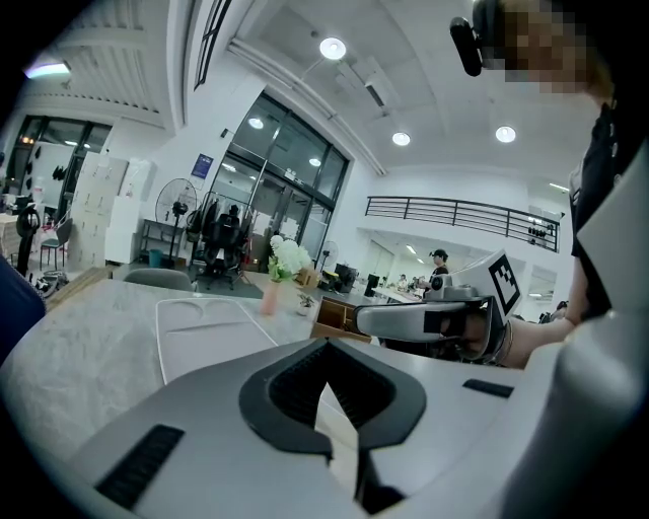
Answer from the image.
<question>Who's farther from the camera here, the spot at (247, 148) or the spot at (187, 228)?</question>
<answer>The spot at (247, 148).</answer>
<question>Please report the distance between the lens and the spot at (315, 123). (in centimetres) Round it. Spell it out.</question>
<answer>Three hundred fifty centimetres.</answer>
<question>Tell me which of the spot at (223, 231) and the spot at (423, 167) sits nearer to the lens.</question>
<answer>The spot at (223, 231).</answer>
